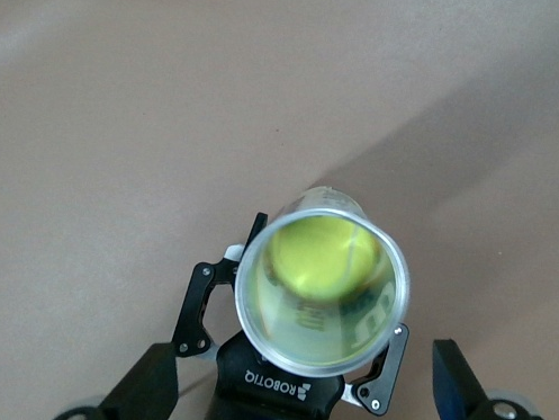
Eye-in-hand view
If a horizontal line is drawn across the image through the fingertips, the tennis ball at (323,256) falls above it.
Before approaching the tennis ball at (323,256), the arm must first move 0.6 cm to the right and 2.0 cm up.
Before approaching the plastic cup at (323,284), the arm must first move 0.6 cm to the right and 0.6 cm up.
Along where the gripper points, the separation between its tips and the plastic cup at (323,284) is 5.7 cm.
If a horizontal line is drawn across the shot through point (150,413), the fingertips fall above it.
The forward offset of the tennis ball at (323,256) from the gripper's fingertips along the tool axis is 5.7 cm.
